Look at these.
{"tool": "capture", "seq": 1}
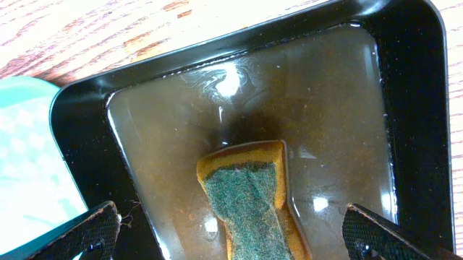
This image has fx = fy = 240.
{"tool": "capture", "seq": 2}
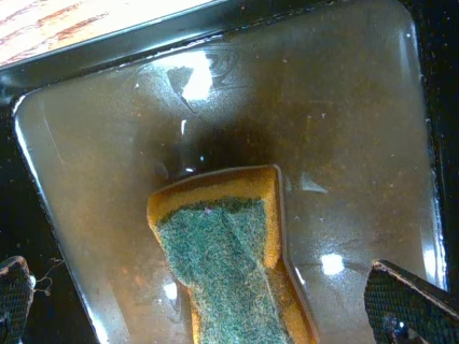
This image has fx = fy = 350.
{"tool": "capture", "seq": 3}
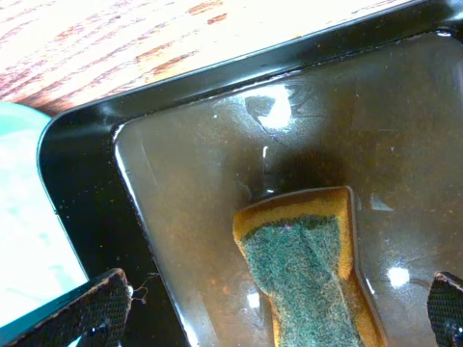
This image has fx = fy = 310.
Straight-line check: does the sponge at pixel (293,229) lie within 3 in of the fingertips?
Yes.
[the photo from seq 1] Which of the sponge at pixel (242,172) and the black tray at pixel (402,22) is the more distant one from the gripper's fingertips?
The black tray.
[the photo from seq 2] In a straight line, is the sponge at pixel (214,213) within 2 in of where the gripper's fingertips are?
Yes.
